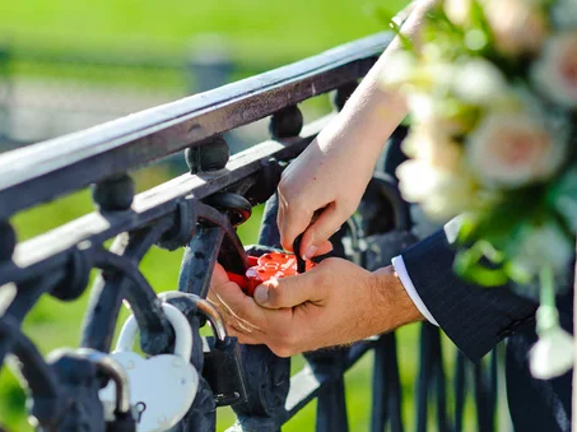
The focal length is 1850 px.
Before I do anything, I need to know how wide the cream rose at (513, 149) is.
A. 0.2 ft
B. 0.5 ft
A
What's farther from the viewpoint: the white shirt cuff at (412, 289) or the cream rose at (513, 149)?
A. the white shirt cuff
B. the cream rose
A
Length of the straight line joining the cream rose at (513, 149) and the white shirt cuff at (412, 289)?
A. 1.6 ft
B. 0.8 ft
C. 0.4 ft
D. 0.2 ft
A
